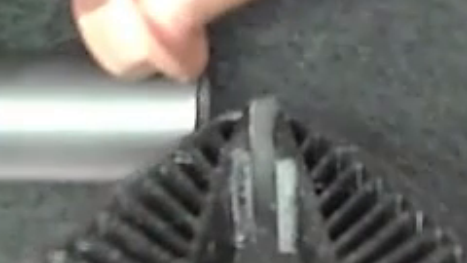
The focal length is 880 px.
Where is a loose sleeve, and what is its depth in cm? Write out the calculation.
Position in the image: (65, 125)
Edge pixels: (69, 61), (69, 182)
Apparent span = 182 - 61 = 121 px
Actual span ≈ 1.8 cm
Depth = focal length * actual span / apparent span = 880 * 1.8 / 121 = 13.1 cm
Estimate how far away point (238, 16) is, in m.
0.126
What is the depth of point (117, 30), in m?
0.111
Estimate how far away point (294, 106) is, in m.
0.134
